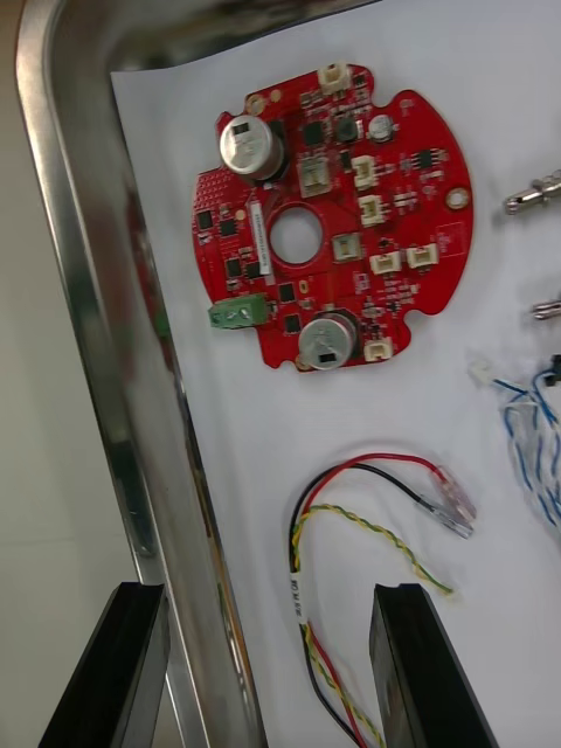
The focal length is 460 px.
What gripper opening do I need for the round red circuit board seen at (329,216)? Approx. 9.0 cm.
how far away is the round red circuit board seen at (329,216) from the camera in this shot Approx. 14.5 cm.
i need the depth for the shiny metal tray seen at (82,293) Approx. 14.0 cm.
